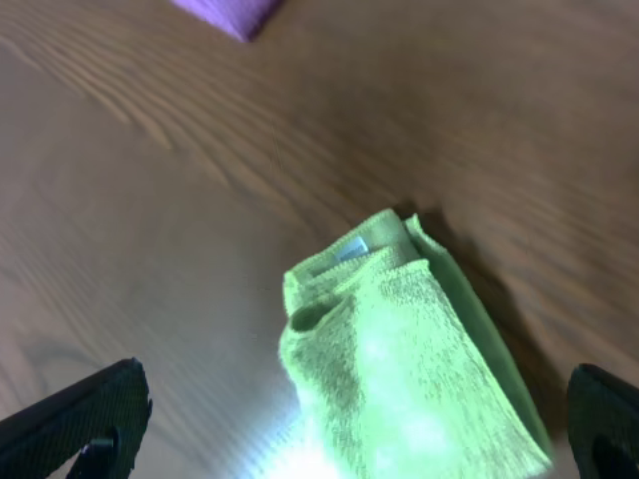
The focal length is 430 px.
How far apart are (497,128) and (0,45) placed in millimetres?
555

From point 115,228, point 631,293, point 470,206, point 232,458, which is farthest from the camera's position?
point 115,228

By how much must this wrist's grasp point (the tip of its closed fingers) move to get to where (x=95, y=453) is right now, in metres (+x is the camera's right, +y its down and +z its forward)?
(-0.050, 0.007, -0.009)

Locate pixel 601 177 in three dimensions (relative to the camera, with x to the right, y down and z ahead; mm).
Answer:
(166, -36, 241)

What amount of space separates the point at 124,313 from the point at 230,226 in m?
0.117

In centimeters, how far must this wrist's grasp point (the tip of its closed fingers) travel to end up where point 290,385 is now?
21.0

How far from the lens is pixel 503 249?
0.255 metres

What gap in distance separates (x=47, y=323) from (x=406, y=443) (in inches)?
13.22

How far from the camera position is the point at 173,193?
36.7 cm

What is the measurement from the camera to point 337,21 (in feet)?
1.104

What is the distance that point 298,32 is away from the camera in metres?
0.349

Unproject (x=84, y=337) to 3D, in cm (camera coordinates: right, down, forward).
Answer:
(-19.6, 8.2, 37.6)

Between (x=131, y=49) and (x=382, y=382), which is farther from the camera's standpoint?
(x=131, y=49)

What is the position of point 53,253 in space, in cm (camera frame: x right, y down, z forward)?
(-24.2, 1.3, 41.2)

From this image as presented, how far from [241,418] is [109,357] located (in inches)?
5.20

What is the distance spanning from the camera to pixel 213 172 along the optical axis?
0.355 m

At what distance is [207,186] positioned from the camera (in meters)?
0.354

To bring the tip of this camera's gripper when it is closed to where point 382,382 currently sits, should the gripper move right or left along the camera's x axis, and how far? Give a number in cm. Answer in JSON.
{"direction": "right", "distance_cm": 2.7}

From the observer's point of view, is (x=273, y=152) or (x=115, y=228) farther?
(x=115, y=228)

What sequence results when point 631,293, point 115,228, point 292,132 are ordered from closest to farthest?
point 631,293
point 292,132
point 115,228

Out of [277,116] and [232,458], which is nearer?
[232,458]

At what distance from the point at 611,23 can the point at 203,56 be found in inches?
12.35

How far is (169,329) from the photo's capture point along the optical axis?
342 millimetres

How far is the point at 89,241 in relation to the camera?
0.396 meters

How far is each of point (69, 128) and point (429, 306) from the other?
397 mm

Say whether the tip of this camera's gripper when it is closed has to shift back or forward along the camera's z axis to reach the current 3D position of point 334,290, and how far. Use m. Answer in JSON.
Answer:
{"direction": "forward", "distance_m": 0.166}

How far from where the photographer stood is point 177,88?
1.277 feet
